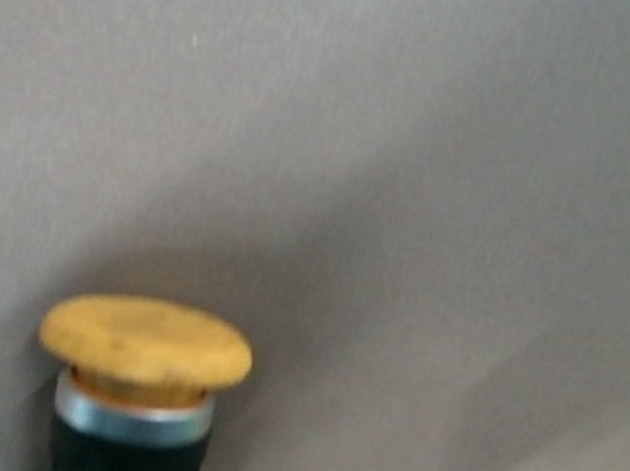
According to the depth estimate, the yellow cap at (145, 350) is 129 mm from the camera.
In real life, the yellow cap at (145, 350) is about 36 mm long.
